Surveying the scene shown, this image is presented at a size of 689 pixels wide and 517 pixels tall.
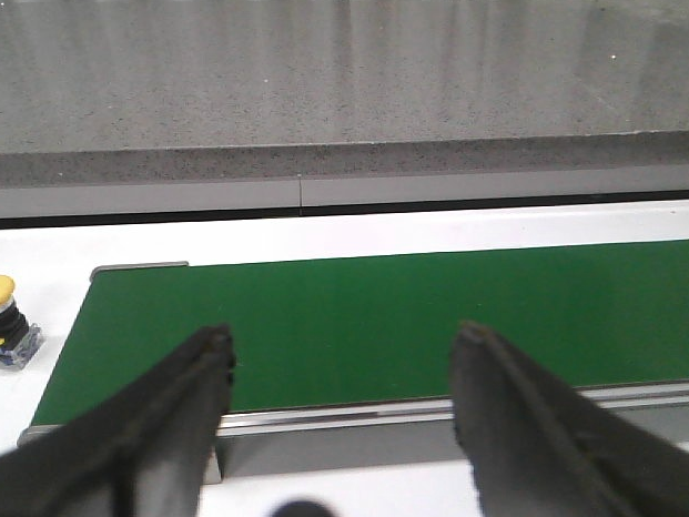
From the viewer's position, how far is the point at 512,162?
605 millimetres

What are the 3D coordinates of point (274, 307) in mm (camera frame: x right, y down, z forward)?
(-54, 38, 420)

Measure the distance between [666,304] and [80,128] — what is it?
59.9 cm

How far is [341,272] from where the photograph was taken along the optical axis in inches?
17.87

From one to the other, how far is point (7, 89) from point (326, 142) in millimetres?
440

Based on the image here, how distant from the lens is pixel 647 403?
14.58 inches

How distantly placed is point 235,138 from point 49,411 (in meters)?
0.336

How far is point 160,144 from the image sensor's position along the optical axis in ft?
1.889

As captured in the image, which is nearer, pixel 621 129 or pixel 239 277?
pixel 239 277

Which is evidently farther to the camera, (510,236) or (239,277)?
(510,236)

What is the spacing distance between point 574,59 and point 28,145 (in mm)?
719

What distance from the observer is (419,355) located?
1.257 ft

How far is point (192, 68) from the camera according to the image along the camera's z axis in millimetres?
759

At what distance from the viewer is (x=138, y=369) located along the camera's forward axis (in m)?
0.376

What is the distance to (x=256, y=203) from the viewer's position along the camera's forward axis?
0.632 m

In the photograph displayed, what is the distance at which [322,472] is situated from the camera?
0.391 metres

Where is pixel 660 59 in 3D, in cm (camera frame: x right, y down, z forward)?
(45.6, -28.7, 78.0)

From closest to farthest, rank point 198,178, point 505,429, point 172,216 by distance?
point 505,429, point 198,178, point 172,216

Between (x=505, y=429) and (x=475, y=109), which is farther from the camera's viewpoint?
(x=475, y=109)

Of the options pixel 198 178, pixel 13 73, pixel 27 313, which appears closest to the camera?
pixel 27 313

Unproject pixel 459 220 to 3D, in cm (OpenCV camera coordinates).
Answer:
(13.4, -4.4, 62.9)

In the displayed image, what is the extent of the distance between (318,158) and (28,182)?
0.313 m
